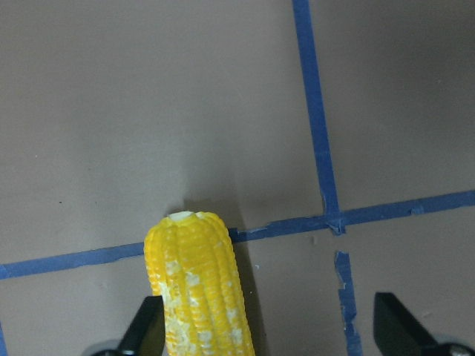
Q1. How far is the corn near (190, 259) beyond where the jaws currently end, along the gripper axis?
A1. 0.018 m.

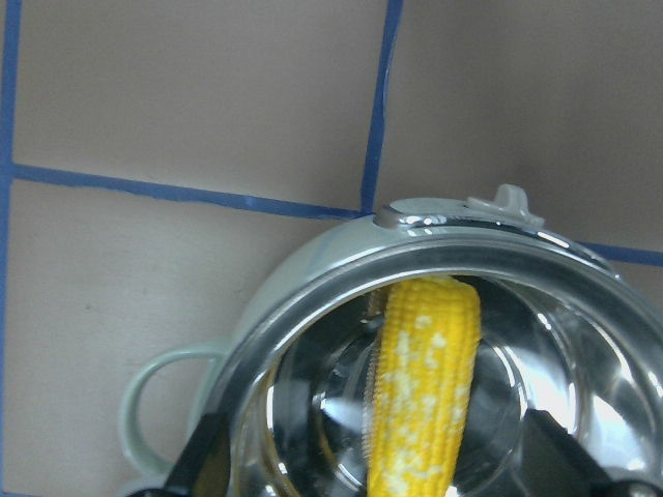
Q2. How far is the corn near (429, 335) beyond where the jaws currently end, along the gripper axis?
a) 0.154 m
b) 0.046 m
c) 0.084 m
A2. c)

